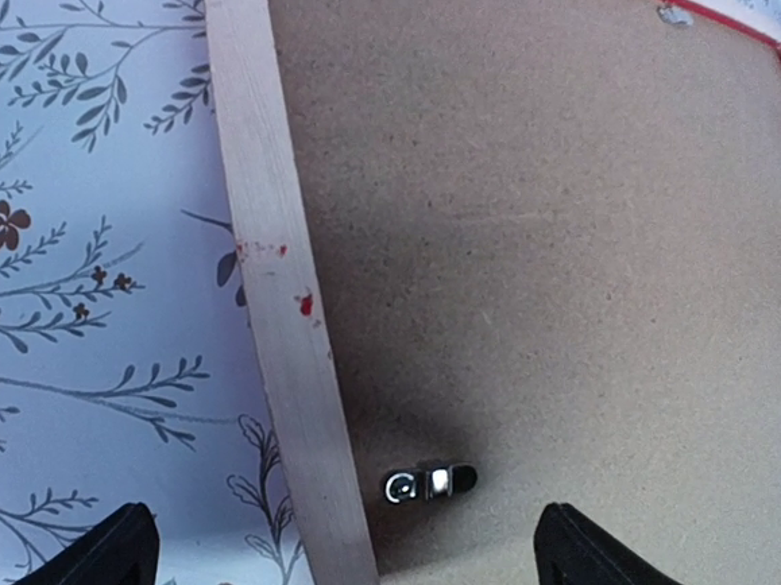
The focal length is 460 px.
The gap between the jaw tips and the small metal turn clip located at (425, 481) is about 1.0 inches.
